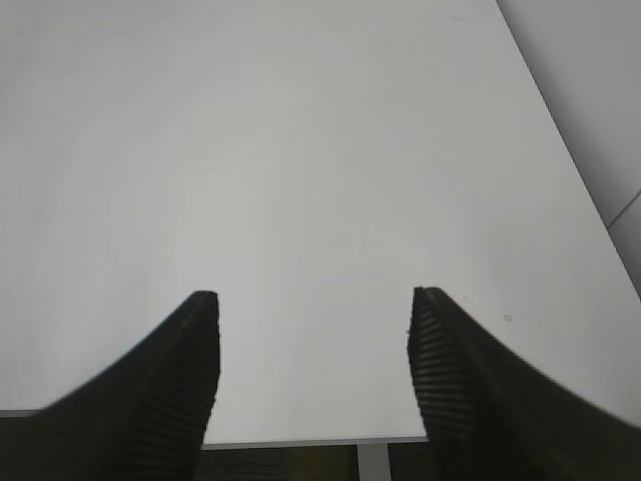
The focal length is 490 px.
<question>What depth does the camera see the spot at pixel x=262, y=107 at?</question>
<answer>50.7 centimeters</answer>
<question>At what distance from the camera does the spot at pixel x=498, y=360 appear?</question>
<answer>8.5 centimeters</answer>
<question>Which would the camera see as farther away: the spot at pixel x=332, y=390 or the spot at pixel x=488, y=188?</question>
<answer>The spot at pixel x=488, y=188</answer>
